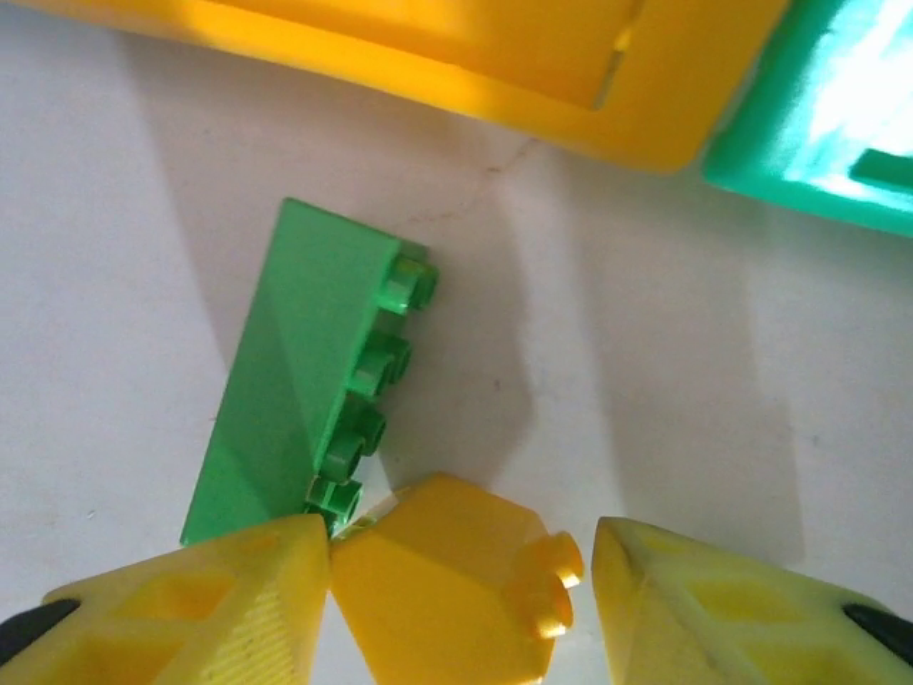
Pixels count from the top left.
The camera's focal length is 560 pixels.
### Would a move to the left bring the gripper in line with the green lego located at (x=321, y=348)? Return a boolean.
True

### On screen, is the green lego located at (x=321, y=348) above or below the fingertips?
Above

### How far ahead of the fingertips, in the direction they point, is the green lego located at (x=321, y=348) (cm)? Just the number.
1.0

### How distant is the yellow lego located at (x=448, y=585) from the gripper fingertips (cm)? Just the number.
0.9

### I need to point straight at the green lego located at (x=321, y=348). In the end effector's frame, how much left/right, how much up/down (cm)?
left by 2.3; up by 3.1

